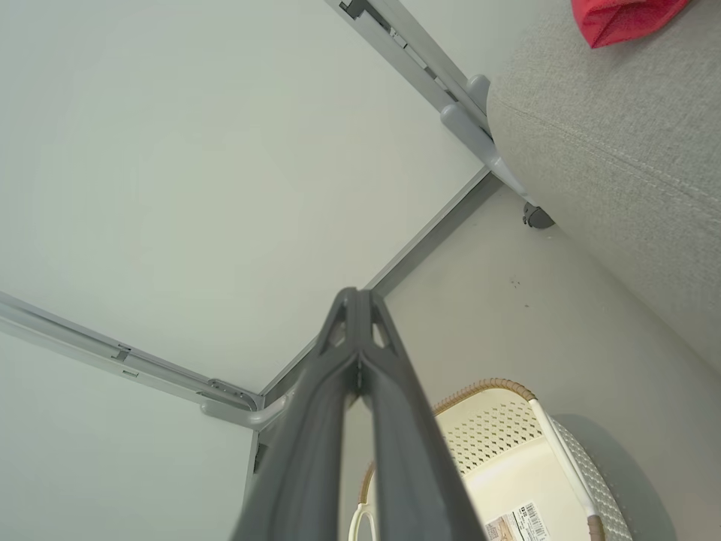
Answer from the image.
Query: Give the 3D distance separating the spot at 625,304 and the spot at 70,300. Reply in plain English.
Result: Just about 113.7 centimetres.
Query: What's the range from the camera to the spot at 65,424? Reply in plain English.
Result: Approximately 72.7 centimetres.
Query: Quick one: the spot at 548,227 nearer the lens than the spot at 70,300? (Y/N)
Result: Y.
